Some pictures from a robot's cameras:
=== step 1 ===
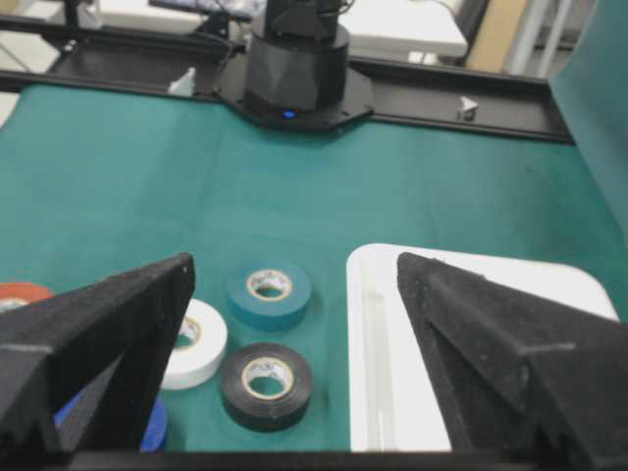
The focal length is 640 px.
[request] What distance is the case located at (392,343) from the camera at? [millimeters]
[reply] About 516 mm.
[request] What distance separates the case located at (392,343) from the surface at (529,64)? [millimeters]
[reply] About 2653 mm.
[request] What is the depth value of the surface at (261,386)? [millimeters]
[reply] About 458 mm.
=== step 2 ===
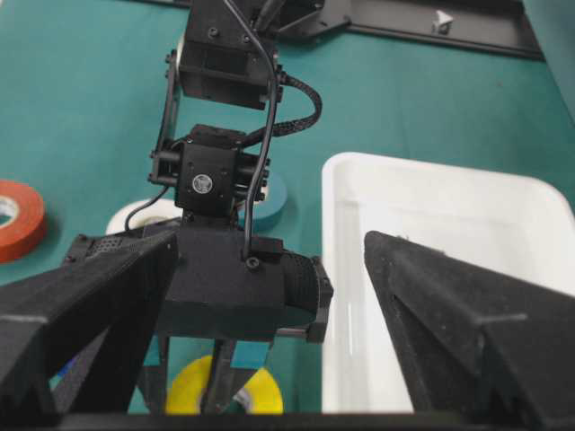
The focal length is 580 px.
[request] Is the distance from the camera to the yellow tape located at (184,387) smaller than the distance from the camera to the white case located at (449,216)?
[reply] Yes.
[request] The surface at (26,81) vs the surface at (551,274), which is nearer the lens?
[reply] The surface at (551,274).
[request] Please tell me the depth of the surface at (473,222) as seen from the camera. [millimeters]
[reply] About 541 mm.
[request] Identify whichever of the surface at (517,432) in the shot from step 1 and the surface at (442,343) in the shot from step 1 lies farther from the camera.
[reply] The surface at (442,343) in the shot from step 1.
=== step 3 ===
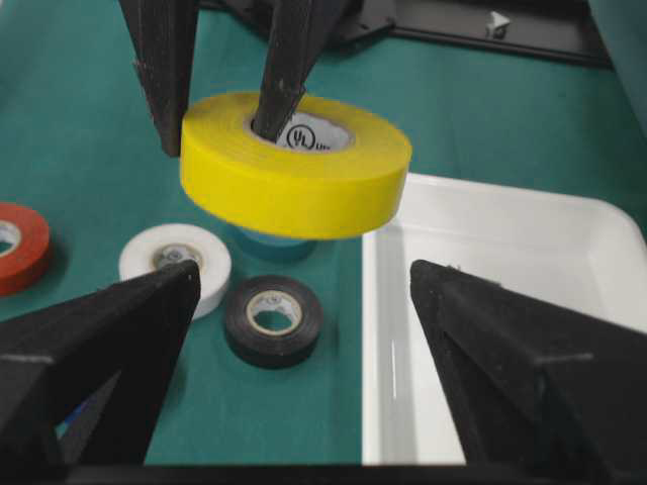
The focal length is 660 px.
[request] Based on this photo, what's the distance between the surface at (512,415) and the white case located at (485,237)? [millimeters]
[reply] About 433 mm.
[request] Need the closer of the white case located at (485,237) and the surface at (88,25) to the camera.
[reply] The white case located at (485,237).
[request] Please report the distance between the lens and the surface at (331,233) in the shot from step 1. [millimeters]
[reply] About 607 mm.
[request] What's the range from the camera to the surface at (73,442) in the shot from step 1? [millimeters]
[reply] About 115 mm.
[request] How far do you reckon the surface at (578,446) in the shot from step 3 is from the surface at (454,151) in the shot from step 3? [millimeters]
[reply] About 553 mm.
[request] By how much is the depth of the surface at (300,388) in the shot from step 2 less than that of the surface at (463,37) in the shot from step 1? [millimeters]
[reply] 781 mm.
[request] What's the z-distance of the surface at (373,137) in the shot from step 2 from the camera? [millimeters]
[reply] About 598 mm.
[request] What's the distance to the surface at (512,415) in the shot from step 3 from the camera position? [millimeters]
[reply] About 120 mm.
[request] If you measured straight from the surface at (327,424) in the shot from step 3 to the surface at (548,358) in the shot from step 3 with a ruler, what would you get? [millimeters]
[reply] About 326 mm.
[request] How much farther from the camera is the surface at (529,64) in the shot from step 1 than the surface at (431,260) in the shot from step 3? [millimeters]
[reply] 2332 mm.
